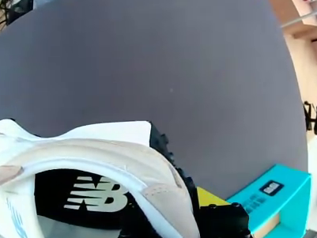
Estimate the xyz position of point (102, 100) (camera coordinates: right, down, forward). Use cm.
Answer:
(-11.1, -3.6, 31.9)

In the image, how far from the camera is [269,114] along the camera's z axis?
0.41 meters

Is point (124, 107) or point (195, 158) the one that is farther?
point (195, 158)

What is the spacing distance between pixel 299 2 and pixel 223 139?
74.32 inches

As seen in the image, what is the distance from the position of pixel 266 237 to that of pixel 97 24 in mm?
846

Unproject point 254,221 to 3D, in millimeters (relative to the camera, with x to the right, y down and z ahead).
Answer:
(197, 223, 264)

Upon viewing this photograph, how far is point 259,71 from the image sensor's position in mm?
403

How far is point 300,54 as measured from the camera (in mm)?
1500

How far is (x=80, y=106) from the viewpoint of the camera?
1.013ft

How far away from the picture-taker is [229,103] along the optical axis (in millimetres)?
380

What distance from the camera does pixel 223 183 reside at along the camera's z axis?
0.38 m

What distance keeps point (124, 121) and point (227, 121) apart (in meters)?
0.24

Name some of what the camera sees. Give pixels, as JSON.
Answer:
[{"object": "collar", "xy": [163, 184]}]

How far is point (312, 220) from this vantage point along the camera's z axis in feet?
5.82

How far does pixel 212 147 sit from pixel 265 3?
56.9cm

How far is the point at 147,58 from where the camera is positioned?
0.34m

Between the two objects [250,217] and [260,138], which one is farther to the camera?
[260,138]

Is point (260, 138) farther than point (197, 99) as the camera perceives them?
Yes
